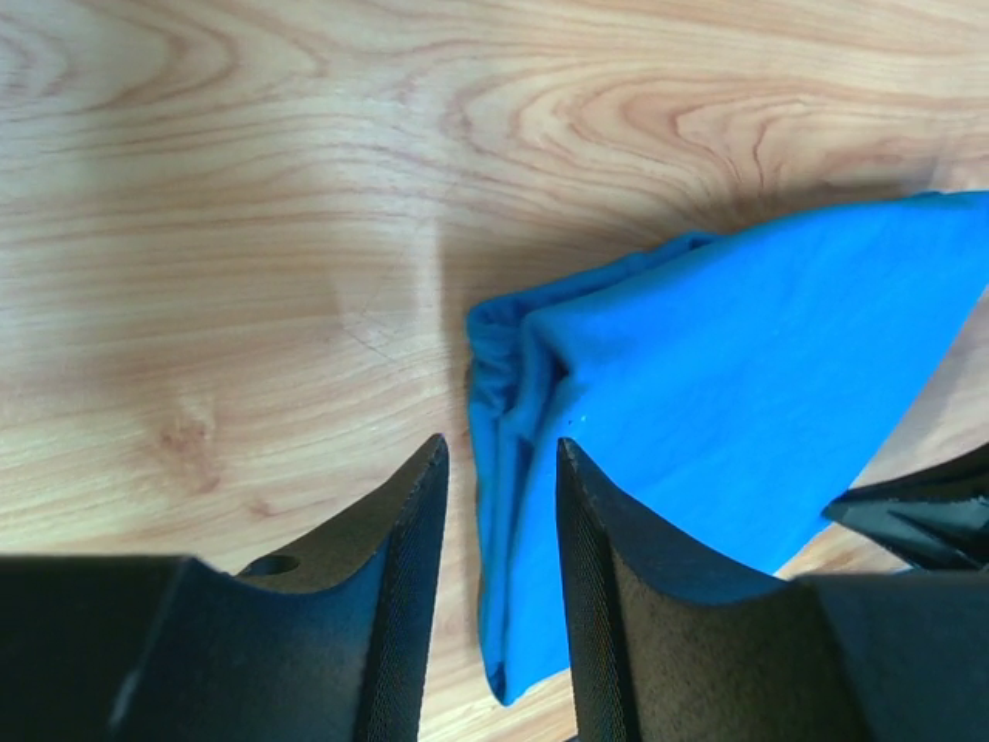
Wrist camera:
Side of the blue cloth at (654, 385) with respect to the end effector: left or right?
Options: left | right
right
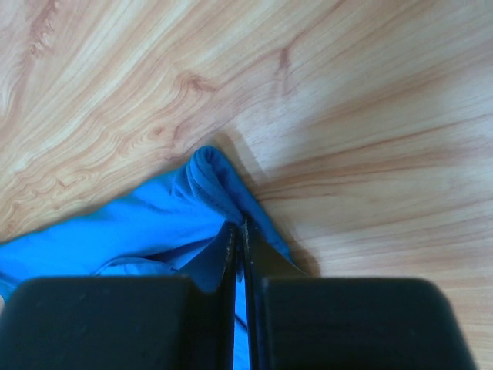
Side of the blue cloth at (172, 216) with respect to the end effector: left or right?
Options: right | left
left
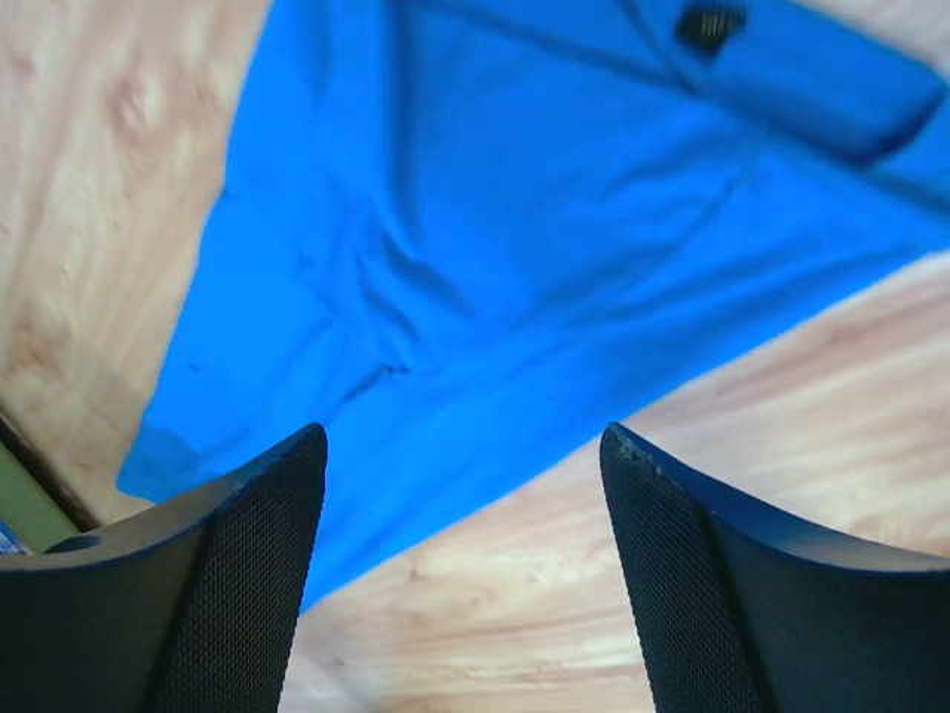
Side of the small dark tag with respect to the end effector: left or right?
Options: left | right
right
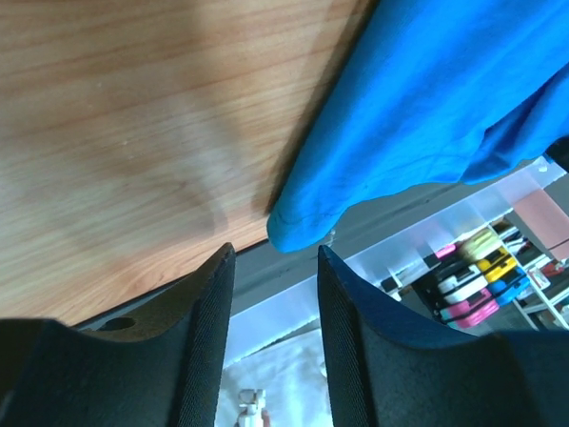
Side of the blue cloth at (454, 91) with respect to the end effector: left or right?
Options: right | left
right
